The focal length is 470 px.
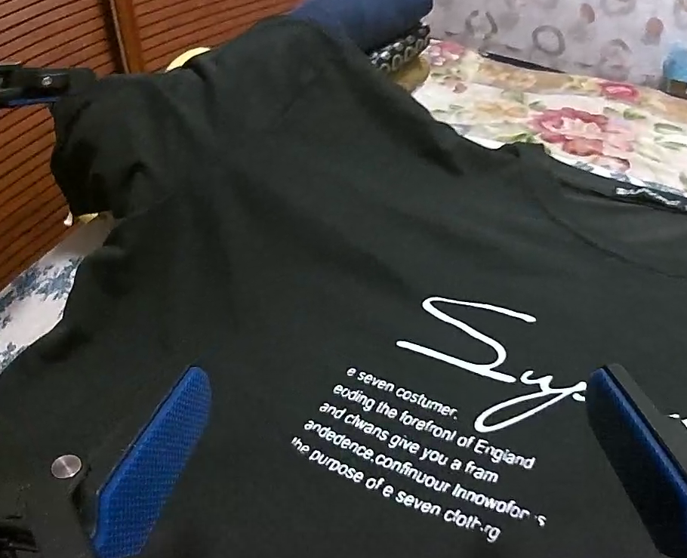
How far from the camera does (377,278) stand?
0.299 m

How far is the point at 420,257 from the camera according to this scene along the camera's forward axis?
0.309 meters

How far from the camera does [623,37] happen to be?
4.571ft

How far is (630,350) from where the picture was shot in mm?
234

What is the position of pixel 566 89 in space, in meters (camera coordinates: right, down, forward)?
(0.592, -0.505, 1.080)

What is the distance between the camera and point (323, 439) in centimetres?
22.6

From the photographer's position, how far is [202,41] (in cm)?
91.8

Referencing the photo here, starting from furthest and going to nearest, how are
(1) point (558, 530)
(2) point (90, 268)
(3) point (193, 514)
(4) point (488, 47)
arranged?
(4) point (488, 47)
(2) point (90, 268)
(3) point (193, 514)
(1) point (558, 530)

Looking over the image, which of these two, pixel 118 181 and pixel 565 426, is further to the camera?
pixel 118 181

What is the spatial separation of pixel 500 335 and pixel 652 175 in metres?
0.764

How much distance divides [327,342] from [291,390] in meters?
0.037

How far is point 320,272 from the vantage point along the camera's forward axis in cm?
30.6

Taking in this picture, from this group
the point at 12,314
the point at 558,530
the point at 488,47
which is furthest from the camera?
the point at 488,47

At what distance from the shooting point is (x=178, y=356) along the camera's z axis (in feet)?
0.892

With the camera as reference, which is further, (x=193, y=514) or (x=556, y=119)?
(x=556, y=119)

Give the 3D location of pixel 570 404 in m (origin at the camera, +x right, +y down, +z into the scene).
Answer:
(0.115, 0.068, 0.217)

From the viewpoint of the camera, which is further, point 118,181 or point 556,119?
point 556,119

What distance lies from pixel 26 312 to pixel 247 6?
92.5 centimetres

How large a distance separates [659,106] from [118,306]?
1.276 metres

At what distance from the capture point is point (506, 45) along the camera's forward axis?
1735 millimetres

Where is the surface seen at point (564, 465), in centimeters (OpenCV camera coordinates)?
(10.2, 9.2, 19.3)

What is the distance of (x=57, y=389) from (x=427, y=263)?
10.29 inches

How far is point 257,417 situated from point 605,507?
179 mm
